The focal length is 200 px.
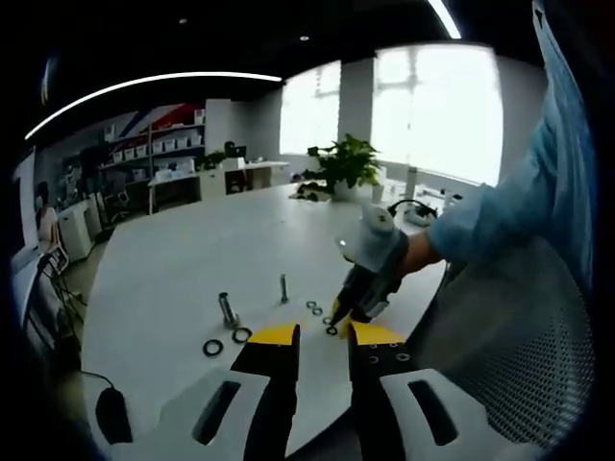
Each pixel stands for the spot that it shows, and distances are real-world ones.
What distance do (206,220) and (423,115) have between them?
2569 millimetres

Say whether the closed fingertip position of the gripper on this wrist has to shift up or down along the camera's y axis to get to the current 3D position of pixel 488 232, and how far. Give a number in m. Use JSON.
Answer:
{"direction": "up", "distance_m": 0.053}

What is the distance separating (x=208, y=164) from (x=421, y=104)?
11.130ft

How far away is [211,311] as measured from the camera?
32.4cm

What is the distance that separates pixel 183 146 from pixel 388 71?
4.746 metres

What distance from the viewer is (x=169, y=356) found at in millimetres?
212

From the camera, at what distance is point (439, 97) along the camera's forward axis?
5.734 ft

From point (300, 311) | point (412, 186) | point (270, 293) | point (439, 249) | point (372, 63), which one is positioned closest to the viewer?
point (439, 249)

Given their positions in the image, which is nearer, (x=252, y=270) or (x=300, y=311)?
(x=300, y=311)

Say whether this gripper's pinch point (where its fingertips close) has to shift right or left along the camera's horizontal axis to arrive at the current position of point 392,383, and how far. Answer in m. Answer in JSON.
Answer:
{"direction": "right", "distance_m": 0.027}

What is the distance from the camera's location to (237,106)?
458.3cm

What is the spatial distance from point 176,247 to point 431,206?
4.583ft

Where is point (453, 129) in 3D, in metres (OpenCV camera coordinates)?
(1.518, -1.231, 1.792)

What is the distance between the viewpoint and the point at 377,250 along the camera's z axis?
0.233 meters

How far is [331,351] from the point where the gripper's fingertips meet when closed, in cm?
19.7

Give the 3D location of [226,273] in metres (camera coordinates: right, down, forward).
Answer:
(-0.228, 0.091, 0.441)

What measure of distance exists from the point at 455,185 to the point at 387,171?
0.946 meters

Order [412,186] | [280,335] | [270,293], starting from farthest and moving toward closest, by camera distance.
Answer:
[412,186] > [270,293] > [280,335]

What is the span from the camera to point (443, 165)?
204.9 cm

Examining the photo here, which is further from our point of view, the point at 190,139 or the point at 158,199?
the point at 190,139

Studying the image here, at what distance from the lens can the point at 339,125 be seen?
3000 millimetres

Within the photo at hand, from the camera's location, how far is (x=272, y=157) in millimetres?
4673

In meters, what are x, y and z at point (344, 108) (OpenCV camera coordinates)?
(0.350, -2.030, 2.813)

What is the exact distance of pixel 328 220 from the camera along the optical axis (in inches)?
31.30

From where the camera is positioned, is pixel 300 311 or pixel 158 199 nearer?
pixel 300 311

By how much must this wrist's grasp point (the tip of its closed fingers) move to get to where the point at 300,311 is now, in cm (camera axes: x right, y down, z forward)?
(-3.8, 8.9, 22.9)

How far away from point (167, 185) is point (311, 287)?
493.7 centimetres
